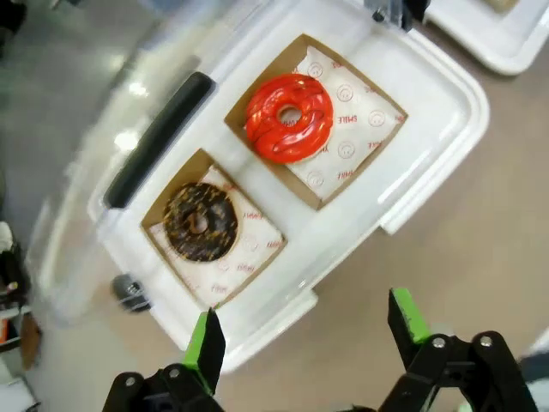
Let me know the depth of the point at (x=314, y=83). (Unit: cm)

Approximately 29.1 cm.

Please report the distance between the lens and the point at (x=432, y=174). (Unit: cm)

It's about 27.3 cm away.

Given the point at (x=299, y=269) and the point at (x=164, y=361), return the one farther from the camera.

the point at (x=164, y=361)

